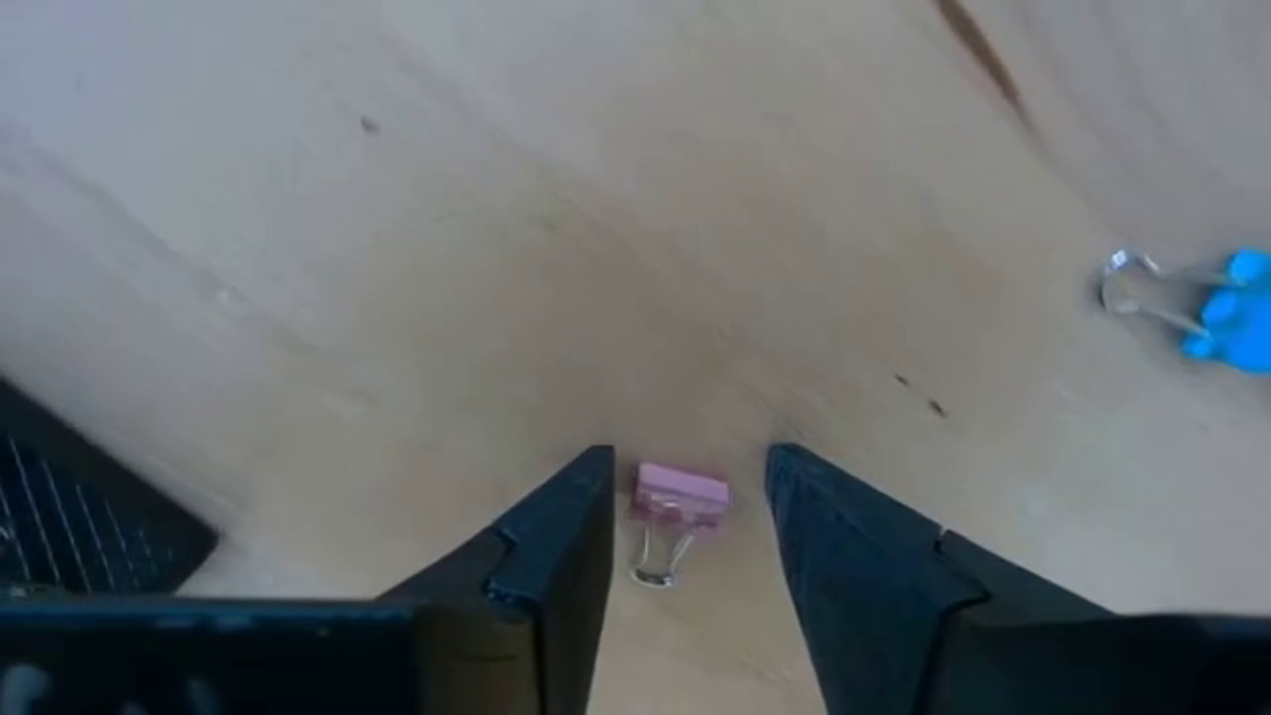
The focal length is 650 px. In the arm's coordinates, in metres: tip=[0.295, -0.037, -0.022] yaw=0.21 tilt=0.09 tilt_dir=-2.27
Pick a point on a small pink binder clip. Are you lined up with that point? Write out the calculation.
Small pink binder clip: pixel (682, 499)
Where the gripper would land: (700, 476)
Error right in the picture ≈ -0.003 m
Error up in the picture ≈ 0.004 m
Picture right, in the arm's axes = (cos(yaw), sin(yaw)) = (cos(0.21), sin(0.21)) = (0.978, 0.208)
Picture up, in the arm's axes = (-sin(yaw), cos(yaw)) = (-0.208, 0.978)
Move = error right × picture right + error up × picture up = -0.003 × (0.978, 0.208) + 0.004 × (-0.208, 0.978) = (-0.004, 0.003) m
Goal = tip + move = (0.295, -0.037) + (-0.004, 0.003) = (0.291, -0.034) m
Distance to move = √((-0.004)² + 0.003²) = 0.005 m
Lined up (within 0.02 m)? 0.005 < 0.02, so yes
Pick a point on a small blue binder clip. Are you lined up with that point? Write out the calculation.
Small blue binder clip: pixel (1228, 336)
Where the gripper would land: (700, 476)
Error right in the picture ≈ 0.068 m
Error up in the picture ≈ 0.032 m
Picture right, in the arm's axes = (cos(yaw), sin(yaw)) = (cos(0.21), sin(0.21)) = (0.978, 0.208)
Picture up, in the arm's axes = (-sin(yaw), cos(yaw)) = (-0.208, 0.978)
Move = error right × picture right + error up × picture up = 0.068 × (0.978, 0.208) + 0.032 × (-0.208, 0.978) = (0.060, 0.045) m
Goal = tip + move = (0.295, -0.037) + (0.060, 0.045) = (0.355, 0.008) m
Distance to move = √(0.060² + 0.045²) = 0.075 m
Lined up (within 0.02 m)? 0.075 ≥ 0.02, so no
